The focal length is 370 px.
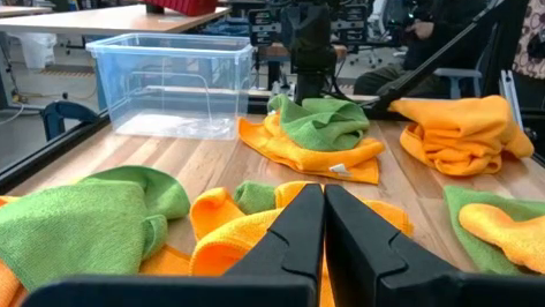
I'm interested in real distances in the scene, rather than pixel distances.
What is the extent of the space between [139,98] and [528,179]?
1.961ft

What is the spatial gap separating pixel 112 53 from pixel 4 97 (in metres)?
3.723

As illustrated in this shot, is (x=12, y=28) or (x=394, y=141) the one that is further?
(x=12, y=28)

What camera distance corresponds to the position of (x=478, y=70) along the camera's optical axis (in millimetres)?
737

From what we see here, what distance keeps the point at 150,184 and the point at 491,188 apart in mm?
438

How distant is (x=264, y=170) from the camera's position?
1.748 ft

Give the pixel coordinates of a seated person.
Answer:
[445,7]

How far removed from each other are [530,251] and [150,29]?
56.93 inches

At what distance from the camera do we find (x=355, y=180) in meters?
0.502

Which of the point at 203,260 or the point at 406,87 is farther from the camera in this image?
the point at 406,87

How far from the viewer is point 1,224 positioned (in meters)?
0.308

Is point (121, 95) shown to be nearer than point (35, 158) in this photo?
No

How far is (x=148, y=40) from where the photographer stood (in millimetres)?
721

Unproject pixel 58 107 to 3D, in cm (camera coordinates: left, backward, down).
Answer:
(36.3, -64.6, -7.8)

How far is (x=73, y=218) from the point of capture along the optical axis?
1.057ft

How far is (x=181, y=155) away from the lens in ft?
1.879

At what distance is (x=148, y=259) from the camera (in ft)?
1.137

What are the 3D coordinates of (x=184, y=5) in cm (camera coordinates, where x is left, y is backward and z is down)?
(47.7, -202.7, -81.0)
